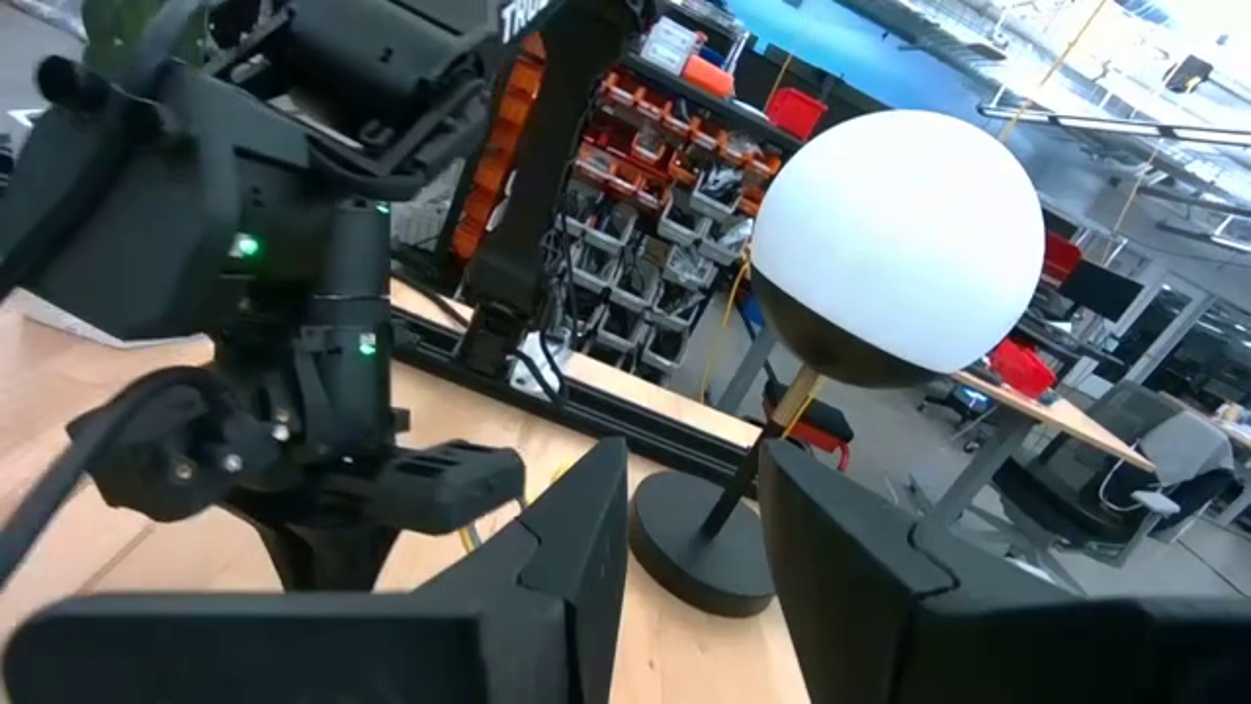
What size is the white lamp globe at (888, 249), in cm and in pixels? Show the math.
Actual span ≈ 18.4 cm
Edges: (753, 249), (1042, 249)
Span in the image = 1042 - 753 = 289 px
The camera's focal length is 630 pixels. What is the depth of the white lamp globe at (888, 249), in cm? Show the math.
Distance from the camera = focal length · actual span / span in the image = 630 · 18.4 / 289 = 40.1 cm
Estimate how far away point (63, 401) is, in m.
0.410
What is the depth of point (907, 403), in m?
4.500
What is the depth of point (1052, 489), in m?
2.713
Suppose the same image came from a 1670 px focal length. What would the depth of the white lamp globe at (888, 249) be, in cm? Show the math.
Distance from the camera = focal length · actual span / span in the image = 1670 · 18.4 / 289 = 106.3 cm
